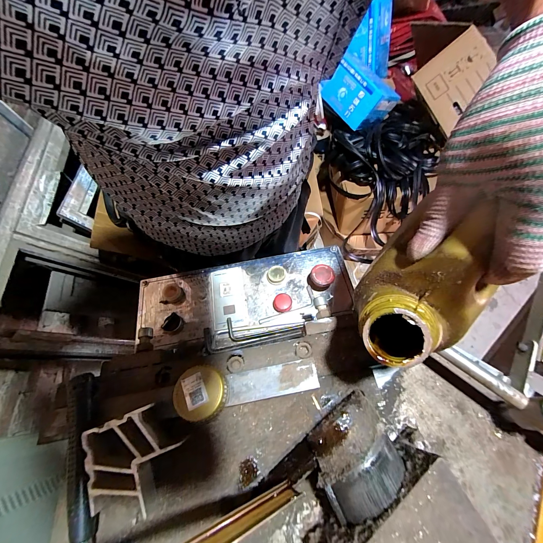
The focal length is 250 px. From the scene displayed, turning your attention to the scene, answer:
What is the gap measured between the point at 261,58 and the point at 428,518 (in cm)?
37.0

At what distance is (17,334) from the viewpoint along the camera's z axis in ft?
2.185

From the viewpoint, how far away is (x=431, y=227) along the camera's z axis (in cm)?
17.7

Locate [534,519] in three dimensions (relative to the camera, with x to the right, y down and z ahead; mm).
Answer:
(254, 240, 243)

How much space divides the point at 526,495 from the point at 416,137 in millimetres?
1221

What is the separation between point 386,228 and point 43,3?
121.1 cm

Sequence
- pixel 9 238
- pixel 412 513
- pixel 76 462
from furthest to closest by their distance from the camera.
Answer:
pixel 9 238, pixel 76 462, pixel 412 513

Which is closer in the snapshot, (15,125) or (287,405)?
(287,405)

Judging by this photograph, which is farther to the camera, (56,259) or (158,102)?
(56,259)

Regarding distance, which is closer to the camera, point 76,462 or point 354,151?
point 76,462

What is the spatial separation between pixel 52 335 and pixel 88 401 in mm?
669

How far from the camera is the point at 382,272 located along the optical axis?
215mm

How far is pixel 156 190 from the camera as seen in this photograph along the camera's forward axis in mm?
317

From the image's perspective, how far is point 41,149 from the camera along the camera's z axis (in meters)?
0.907

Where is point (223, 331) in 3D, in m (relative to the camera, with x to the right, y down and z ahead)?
(-0.074, 0.093, 0.389)

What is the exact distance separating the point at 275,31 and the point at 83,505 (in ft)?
1.356

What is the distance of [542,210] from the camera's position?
0.396 feet

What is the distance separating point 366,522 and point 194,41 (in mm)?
366

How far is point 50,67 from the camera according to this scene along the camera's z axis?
0.497ft

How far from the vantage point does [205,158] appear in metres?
0.265

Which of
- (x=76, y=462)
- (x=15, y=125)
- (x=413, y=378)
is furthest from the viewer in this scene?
(x=15, y=125)

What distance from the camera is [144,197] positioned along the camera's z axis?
1.094ft

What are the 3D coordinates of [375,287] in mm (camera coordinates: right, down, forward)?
(93, 14, 225)
